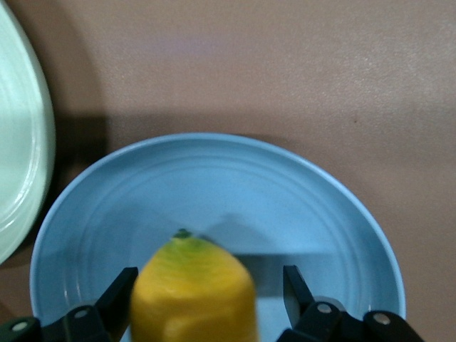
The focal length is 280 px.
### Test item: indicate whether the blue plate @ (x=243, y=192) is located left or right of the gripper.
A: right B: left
A: right

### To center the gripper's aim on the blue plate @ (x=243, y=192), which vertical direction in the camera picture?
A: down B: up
B: up

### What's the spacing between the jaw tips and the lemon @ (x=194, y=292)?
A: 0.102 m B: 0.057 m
B: 0.057 m

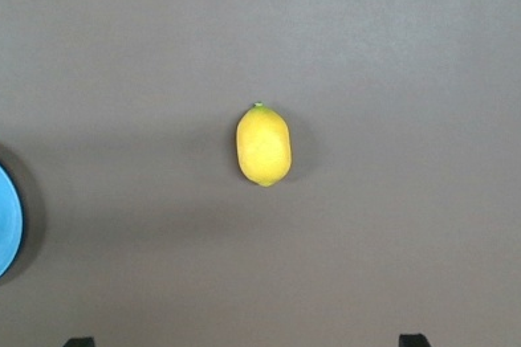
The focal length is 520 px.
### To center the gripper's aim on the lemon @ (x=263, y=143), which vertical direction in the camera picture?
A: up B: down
A: up

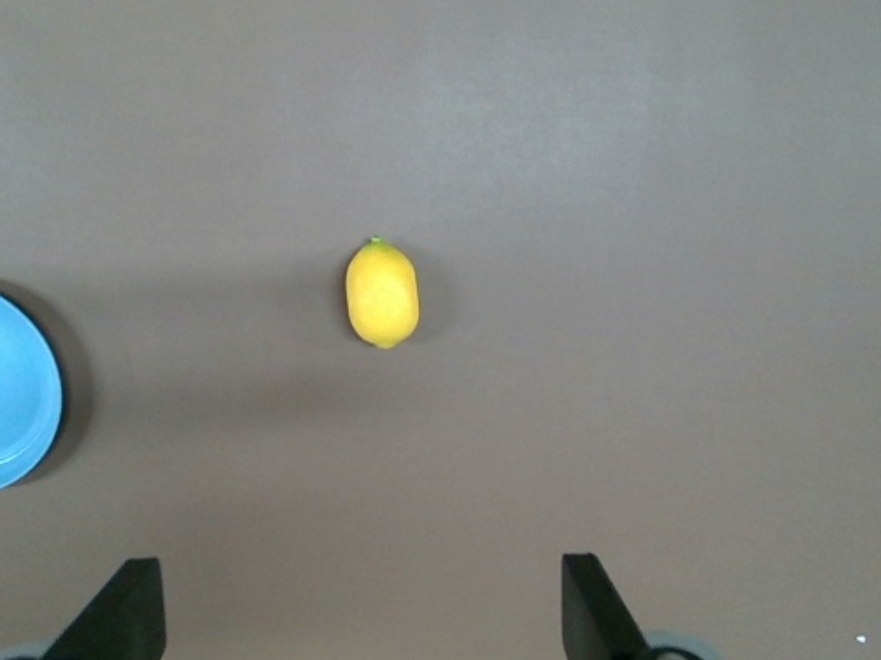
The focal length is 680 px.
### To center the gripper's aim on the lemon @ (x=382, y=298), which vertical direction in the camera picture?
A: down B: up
B: up

